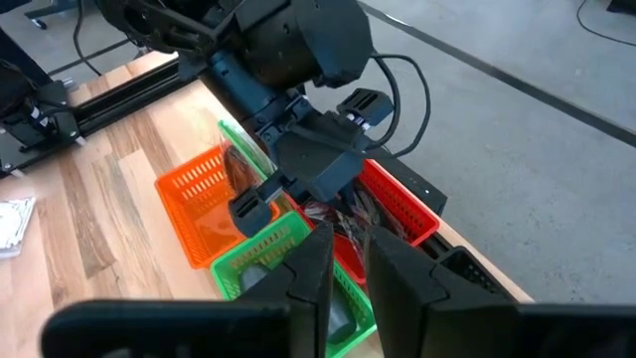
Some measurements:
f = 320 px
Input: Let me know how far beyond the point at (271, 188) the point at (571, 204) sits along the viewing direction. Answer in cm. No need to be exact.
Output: 97
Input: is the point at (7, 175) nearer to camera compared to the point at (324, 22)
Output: nope
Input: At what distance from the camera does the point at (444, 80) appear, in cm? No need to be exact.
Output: 176
